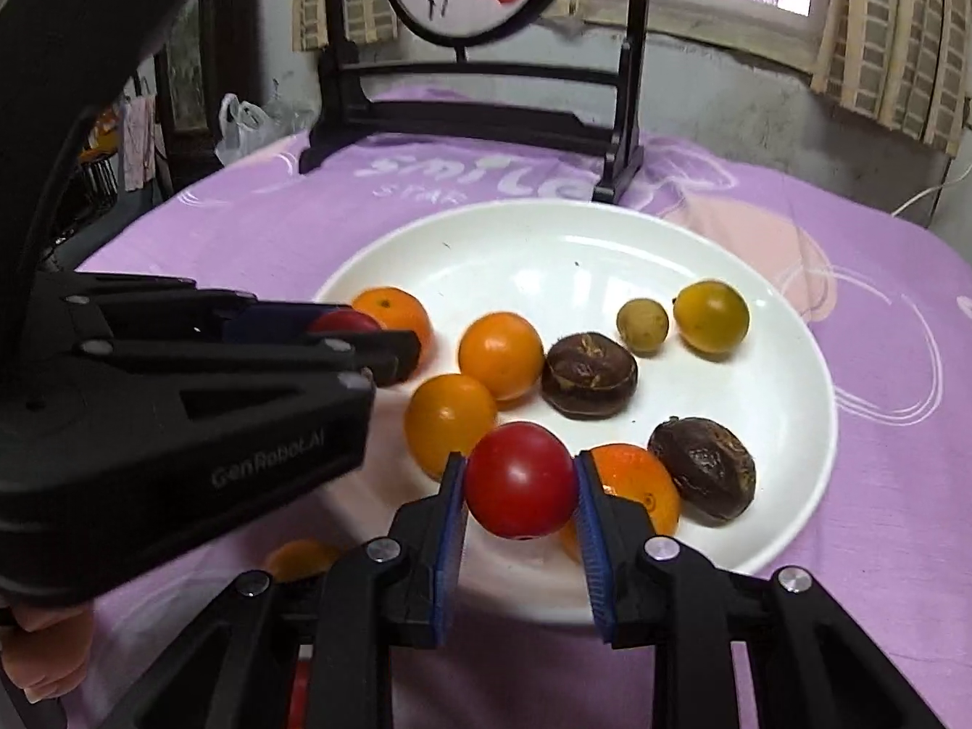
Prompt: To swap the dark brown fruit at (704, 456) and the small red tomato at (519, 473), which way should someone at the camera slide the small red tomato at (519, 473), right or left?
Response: Right.

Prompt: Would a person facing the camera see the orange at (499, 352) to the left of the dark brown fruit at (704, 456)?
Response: No.

